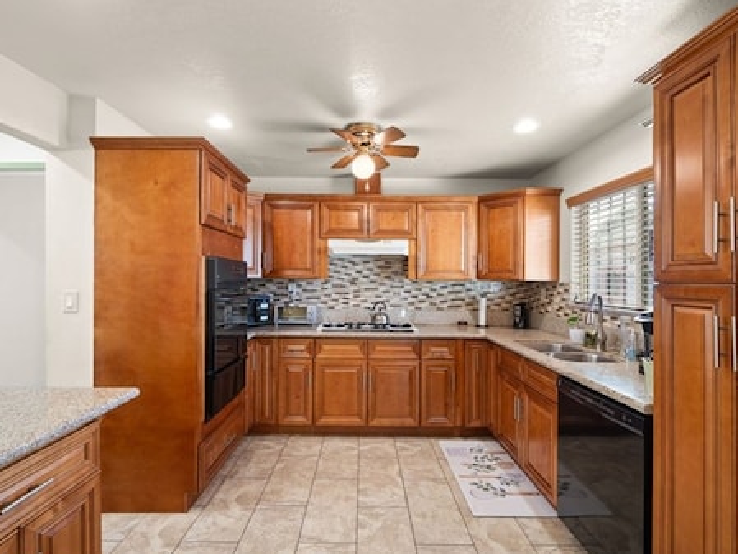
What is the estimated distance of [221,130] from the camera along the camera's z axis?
311 centimetres

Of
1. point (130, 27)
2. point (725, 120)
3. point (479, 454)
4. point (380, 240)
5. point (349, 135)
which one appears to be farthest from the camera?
point (380, 240)

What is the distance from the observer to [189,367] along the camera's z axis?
8.10 feet

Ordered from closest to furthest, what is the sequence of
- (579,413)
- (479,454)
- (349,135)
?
(579,413)
(349,135)
(479,454)

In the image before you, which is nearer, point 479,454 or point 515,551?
point 515,551

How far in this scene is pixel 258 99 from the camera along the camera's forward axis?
2554 millimetres

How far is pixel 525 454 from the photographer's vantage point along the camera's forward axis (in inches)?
117

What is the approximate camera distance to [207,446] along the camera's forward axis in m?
2.63

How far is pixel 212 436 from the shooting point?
2704 mm

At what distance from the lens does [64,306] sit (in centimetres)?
253

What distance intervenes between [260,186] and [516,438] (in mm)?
3390

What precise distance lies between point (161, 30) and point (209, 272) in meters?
1.29

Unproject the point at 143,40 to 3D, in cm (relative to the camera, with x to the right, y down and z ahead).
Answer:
(-104, -110, 193)

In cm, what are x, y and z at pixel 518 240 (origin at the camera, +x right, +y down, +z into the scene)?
(136, -33, 385)

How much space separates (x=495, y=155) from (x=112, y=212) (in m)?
2.97

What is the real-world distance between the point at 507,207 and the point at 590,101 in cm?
147

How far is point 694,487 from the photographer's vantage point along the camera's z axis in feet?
4.68

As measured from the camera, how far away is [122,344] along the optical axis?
8.04 feet

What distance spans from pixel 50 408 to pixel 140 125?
7.46 ft

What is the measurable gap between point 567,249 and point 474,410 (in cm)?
164

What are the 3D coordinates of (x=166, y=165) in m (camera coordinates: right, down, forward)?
(-1.17, -0.65, 2.43)

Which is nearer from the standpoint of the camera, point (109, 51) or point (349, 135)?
point (109, 51)

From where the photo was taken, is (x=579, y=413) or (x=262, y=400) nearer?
(x=579, y=413)
